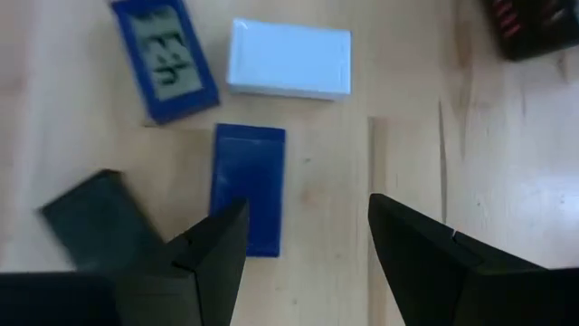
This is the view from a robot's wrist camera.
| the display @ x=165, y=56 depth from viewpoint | 0.143 m |
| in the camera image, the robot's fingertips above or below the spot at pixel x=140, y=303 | Above |
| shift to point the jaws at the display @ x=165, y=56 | Left by 0.071 m; up by 0.054 m |
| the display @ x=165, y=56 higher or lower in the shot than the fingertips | Higher |
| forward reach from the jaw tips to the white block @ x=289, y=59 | 0.061 m |
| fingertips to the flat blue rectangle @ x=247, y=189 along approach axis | 0.029 m |
